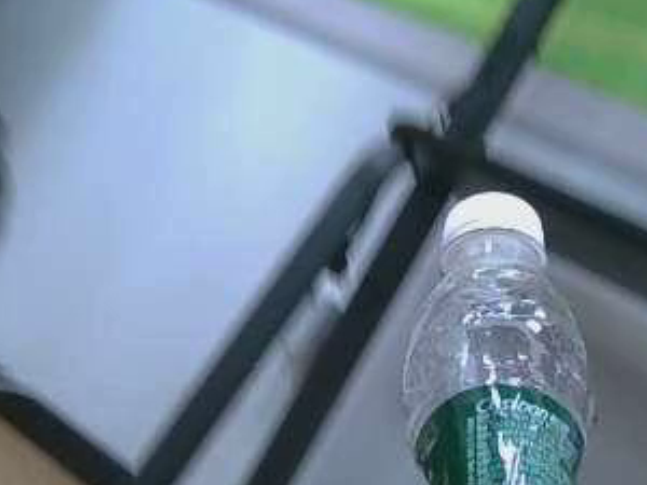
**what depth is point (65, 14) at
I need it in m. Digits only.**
1.424

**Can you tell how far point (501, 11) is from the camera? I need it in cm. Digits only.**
108.9

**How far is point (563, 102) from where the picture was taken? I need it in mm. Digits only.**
1020

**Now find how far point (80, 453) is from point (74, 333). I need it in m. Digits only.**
0.174

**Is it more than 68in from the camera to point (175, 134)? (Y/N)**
N.

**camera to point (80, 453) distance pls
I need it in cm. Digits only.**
119.0

